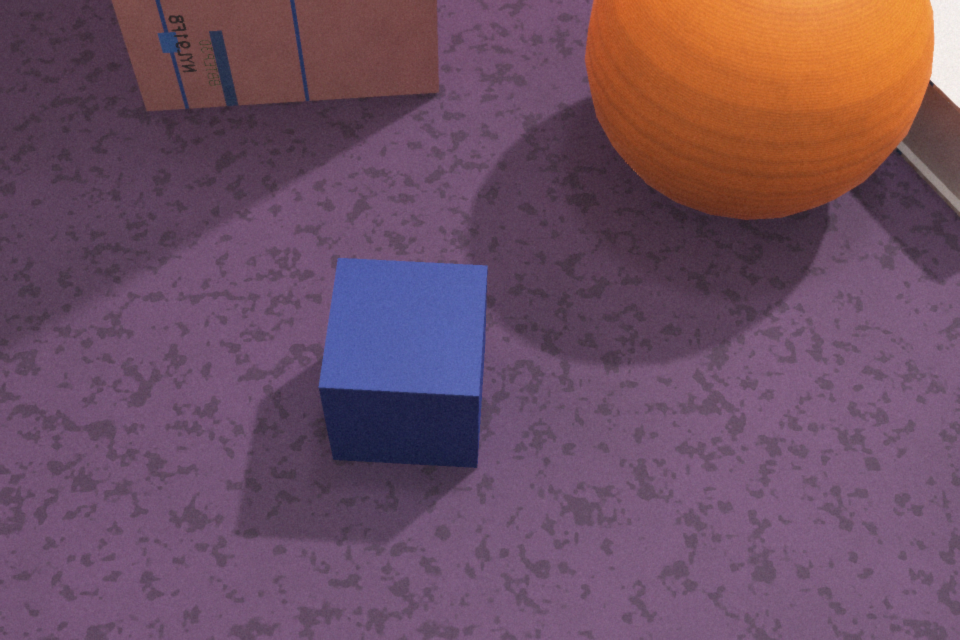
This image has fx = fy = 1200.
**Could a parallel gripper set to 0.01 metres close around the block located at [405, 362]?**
no

